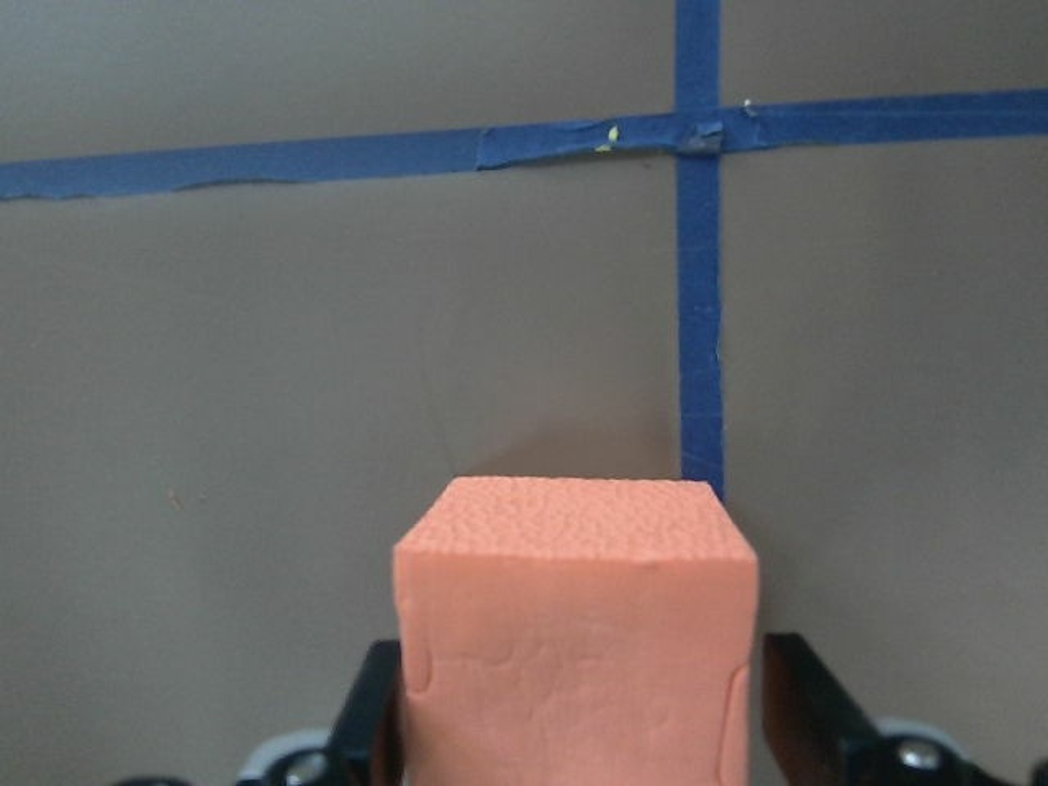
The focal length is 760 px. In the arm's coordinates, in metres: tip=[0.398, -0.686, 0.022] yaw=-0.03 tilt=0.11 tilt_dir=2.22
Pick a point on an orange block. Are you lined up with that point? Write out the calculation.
Orange block: pixel (577, 613)
Where the gripper would land: (584, 669)
Gap right in the image ≈ -0.001 m
Gap up in the image ≈ 0.024 m
Image right, in the arm's axes = (cos(yaw), sin(yaw)) = (cos(-0.03), sin(-0.03)) = (1.000, -0.030)
Image up, in the arm's axes = (-sin(yaw), cos(yaw)) = (0.030, 1.000)
Move = gap right × image right + gap up × image up = -0.001 × (1.000, -0.030) + 0.024 × (0.030, 1.000) = (0.000, 0.024) m
Goal = tip + move = (0.398, -0.686) + (0.000, 0.024) = (0.398, -0.662) m
Distance to move = √(0.000² + 0.024²) = 0.024 m
Lined up (within 0.02 m)? 0.024 ≥ 0.02, so no
